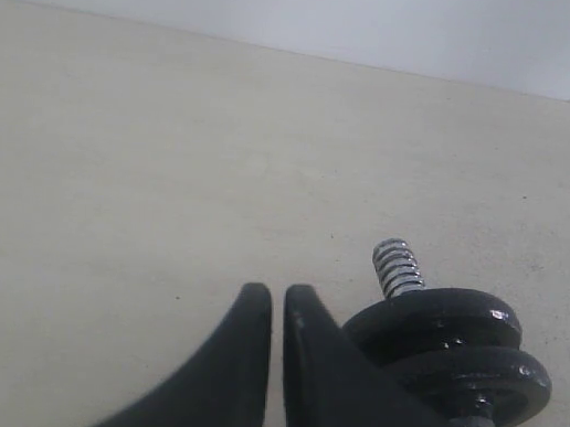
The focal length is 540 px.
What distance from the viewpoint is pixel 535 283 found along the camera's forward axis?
39.3 cm

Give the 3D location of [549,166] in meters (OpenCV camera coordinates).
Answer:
(0.256, -0.046, 0.528)

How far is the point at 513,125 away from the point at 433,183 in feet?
0.575

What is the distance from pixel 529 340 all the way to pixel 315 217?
0.164 meters

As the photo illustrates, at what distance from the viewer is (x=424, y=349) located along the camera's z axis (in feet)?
0.826

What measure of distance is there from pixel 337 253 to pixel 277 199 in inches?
2.67

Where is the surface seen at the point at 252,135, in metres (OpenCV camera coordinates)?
(-0.029, -0.070, 0.483)

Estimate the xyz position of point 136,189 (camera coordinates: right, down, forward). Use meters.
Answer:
(-0.109, -0.018, 0.399)

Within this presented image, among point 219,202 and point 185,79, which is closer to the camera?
point 219,202

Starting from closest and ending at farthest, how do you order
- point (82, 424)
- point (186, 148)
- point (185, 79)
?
point (82, 424) → point (186, 148) → point (185, 79)

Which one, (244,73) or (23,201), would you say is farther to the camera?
(244,73)

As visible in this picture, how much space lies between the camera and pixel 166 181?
412 mm

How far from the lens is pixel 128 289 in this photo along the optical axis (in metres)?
0.328

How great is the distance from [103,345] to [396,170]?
28.8 centimetres

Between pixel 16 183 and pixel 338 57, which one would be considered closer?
pixel 16 183

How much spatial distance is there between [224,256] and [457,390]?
0.176 m

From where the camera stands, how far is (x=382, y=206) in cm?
43.4

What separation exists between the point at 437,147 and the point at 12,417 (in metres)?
0.411

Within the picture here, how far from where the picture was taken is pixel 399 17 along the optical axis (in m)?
0.578

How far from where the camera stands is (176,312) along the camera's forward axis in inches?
12.59

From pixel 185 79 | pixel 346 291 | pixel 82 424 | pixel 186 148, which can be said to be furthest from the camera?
pixel 185 79

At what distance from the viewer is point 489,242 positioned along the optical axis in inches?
16.58

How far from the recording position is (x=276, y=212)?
0.405 meters
